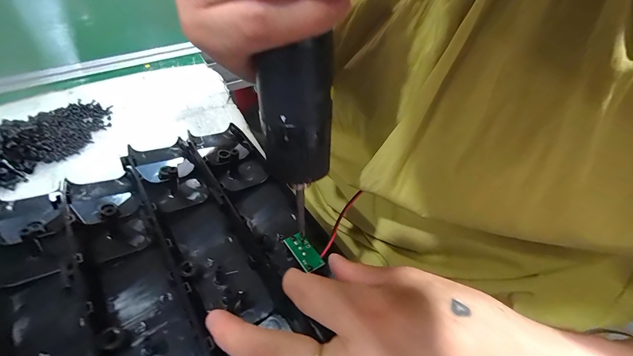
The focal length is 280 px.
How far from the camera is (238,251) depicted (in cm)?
21.7

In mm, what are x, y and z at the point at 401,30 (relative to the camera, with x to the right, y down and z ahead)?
(43, -75, 143)

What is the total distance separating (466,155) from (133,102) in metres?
0.360

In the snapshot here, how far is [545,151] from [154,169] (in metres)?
0.285

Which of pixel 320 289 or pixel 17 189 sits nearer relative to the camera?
pixel 320 289

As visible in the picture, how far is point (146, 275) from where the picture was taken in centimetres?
20.0

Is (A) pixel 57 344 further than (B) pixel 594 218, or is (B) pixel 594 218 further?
(A) pixel 57 344

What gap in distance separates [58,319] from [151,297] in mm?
56

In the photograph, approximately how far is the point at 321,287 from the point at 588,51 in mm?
139

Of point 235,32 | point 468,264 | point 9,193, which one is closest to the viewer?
point 235,32

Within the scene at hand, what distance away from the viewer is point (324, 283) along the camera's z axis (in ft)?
0.431

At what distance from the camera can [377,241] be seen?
247 mm

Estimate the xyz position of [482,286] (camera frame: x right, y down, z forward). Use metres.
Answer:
(0.124, 0.081, 0.211)

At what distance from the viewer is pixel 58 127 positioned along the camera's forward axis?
296 mm

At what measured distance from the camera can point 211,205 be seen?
0.239 meters

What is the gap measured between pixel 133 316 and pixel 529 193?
23.9 cm

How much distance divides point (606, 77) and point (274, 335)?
0.528ft

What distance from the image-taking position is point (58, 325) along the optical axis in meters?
0.179

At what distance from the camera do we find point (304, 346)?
115 mm

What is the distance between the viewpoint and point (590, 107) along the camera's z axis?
10.6 cm

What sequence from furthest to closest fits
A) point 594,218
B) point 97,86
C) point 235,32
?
point 97,86
point 594,218
point 235,32

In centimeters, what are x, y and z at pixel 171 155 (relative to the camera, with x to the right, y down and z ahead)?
(-14.1, -2.1, 27.4)

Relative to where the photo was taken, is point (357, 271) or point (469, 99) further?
point (357, 271)
